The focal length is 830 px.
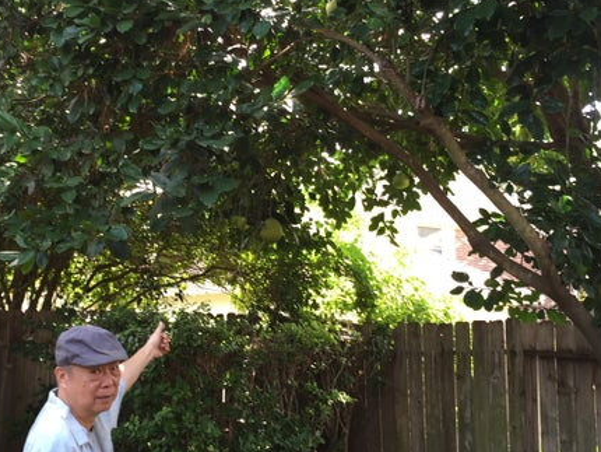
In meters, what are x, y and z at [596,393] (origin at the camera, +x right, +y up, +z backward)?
(2.17, -1.23, -6.21)

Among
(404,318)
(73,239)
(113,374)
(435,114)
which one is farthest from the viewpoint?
(404,318)

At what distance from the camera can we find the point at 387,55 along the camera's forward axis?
5308mm

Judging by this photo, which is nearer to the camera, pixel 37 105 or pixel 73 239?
pixel 73 239

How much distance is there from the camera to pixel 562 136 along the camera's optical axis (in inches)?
219

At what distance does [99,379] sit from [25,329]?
198 inches

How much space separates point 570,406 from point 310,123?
9.56ft

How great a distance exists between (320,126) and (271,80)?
584 mm

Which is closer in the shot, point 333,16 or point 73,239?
point 73,239

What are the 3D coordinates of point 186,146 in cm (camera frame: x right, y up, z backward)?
(-57, 40, -412)

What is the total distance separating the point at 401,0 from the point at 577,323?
2106mm

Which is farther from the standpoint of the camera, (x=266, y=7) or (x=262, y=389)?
(x=262, y=389)

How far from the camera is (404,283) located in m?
9.60

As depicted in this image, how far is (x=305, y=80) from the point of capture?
15.1 feet

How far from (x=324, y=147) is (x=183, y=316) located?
1.80 m

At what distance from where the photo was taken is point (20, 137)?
4272 millimetres

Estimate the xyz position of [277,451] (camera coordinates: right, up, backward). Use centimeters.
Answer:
(-19, -185, -684)

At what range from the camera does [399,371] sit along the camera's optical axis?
25.3 feet

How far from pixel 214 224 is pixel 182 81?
234 centimetres

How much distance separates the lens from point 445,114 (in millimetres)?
4855

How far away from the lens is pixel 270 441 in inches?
261

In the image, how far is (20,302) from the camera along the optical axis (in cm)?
881

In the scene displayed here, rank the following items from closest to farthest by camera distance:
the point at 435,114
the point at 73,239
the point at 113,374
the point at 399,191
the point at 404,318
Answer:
the point at 113,374
the point at 73,239
the point at 435,114
the point at 399,191
the point at 404,318
